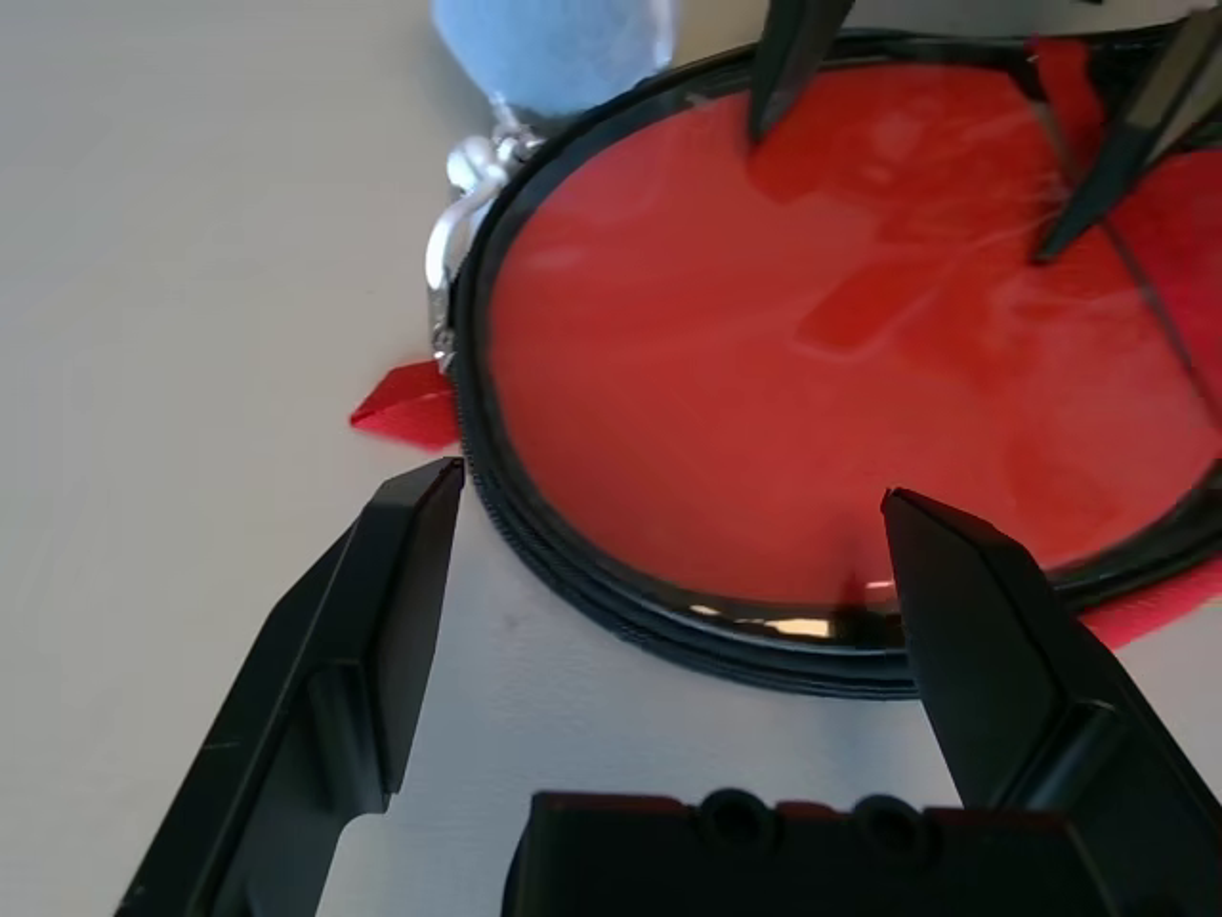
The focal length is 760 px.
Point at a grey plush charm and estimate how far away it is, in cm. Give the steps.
Pixel: (554, 58)
Edge pixels: (457, 59), (671, 59)
Size in pixels = 671 − 457 = 214 px
Actual size ≈ 6.1 cm
Distance = focal length × actual size / size in pixels = 760 × 6.1 / 214 = 21.7 cm
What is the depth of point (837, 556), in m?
0.144
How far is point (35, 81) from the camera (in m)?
0.280
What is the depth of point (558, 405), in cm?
16.7
